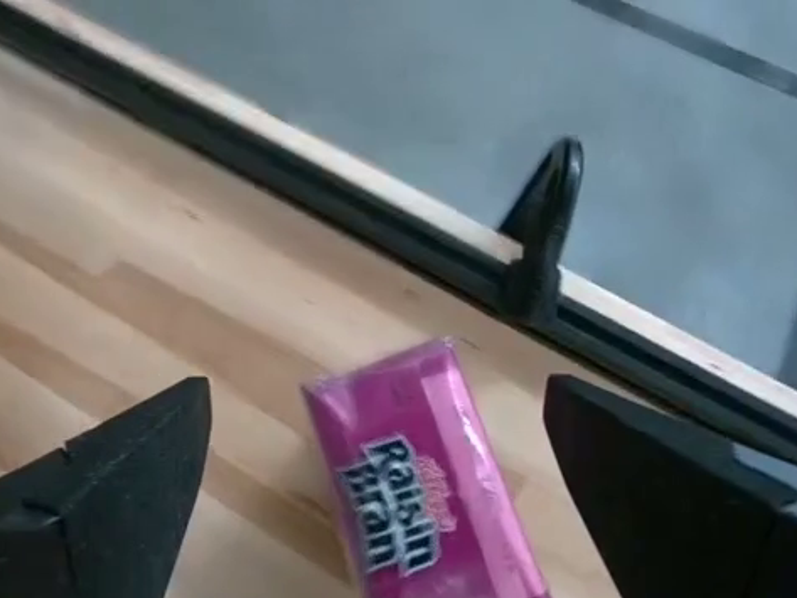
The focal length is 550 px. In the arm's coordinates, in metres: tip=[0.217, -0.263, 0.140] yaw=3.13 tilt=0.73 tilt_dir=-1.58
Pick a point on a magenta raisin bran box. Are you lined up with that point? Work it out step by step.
Magenta raisin bran box: pixel (440, 549)
Where the gripper would land if lowered straight down: (368, 440)
Gap right in the picture ≈ 0.020 m
Gap up in the picture ≈ -0.032 m
Picture right, in the arm's axes = (cos(yaw), sin(yaw)) = (cos(3.13), sin(3.13)) = (-1.000, 0.012)
Picture up, in the arm's axes = (-sin(yaw), cos(yaw)) = (-0.012, -1.000)
Move = gap right · picture right + gap up · picture up = 0.020 · (-1.000, 0.012) + (-0.032) · (-0.012, -1.000) = (-0.020, 0.032) m
New position = tip + move = (0.217, -0.263) + (-0.020, 0.032) = (0.197, -0.231) m
Length of the move = √((-0.020)² + 0.032²) = 0.038 m
Lined up (within 0.02 m)? 0.038 ≥ 0.02, so no
